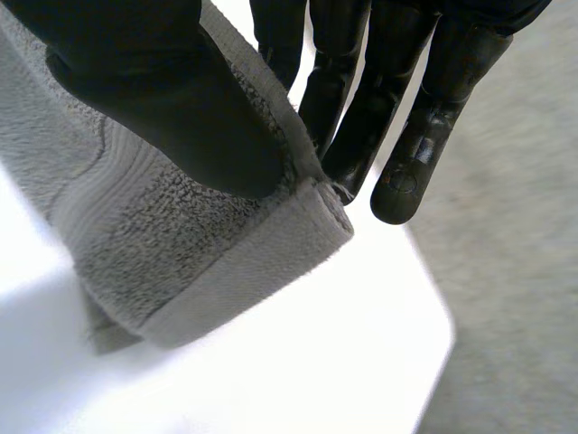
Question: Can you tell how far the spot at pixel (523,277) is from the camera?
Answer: 24 inches, roughly.

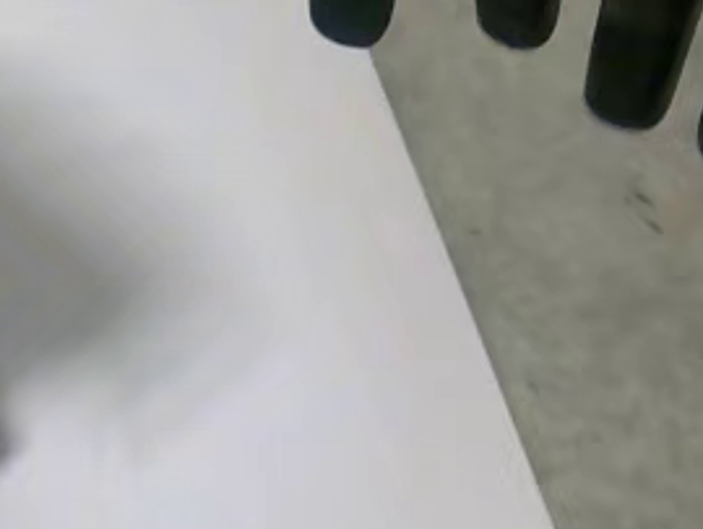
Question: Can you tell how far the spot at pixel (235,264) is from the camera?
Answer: 13 inches, roughly.

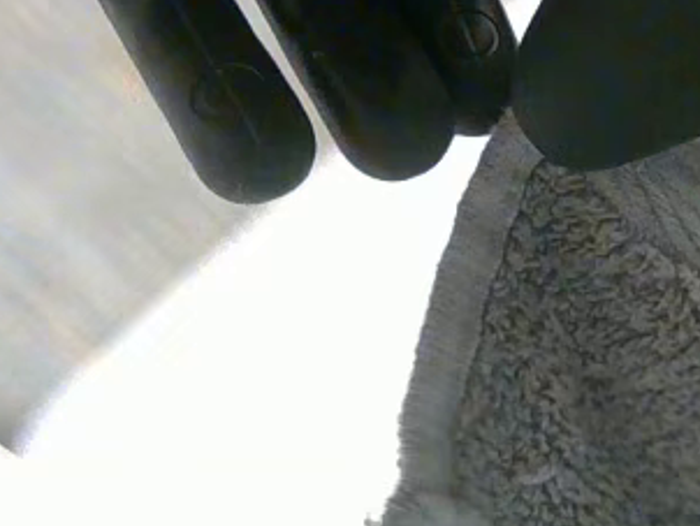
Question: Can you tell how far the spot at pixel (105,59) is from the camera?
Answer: 26 inches, roughly.

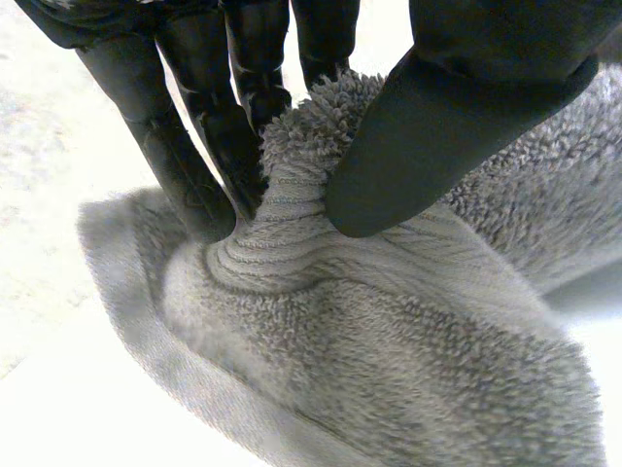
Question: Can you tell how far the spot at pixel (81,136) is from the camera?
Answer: 23 inches, roughly.

